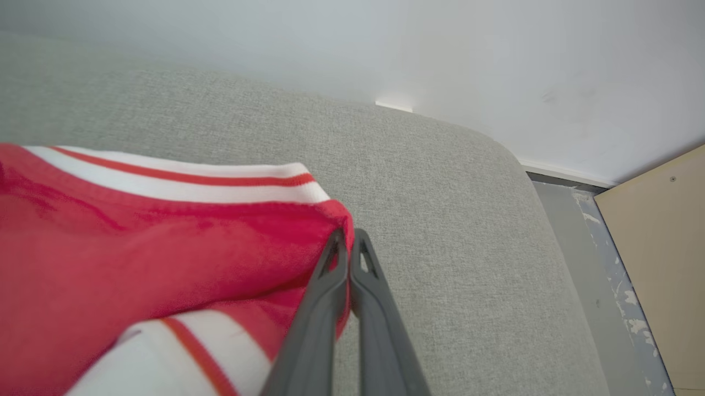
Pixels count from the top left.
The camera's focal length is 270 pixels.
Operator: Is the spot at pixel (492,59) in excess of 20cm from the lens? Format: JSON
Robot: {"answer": true}
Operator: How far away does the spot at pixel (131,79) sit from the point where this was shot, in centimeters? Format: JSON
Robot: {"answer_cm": 20.9}
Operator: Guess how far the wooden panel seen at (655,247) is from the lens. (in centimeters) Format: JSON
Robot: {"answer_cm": 64.8}
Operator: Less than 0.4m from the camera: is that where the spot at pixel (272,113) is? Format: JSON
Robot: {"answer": true}
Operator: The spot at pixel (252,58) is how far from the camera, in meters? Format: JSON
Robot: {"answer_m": 0.439}
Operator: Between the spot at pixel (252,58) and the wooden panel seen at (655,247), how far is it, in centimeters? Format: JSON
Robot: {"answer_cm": 101.6}
